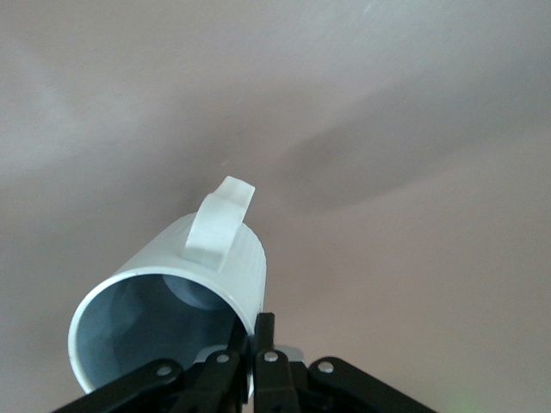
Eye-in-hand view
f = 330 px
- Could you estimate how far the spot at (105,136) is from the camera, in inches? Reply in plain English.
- The estimated depth of the spot at (105,136) from the camera is 13.0 inches.
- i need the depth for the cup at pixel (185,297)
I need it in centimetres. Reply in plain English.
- The estimated depth of the cup at pixel (185,297) from the camera is 21.8 centimetres.
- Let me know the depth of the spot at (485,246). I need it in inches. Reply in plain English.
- From the lens, the spot at (485,246) is about 14.3 inches away.
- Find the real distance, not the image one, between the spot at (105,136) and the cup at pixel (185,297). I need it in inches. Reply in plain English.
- distance from the spot at (105,136) to the cup at pixel (185,297) is roughly 8.1 inches
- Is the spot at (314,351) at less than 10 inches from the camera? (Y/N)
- N
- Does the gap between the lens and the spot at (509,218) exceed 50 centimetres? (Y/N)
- N
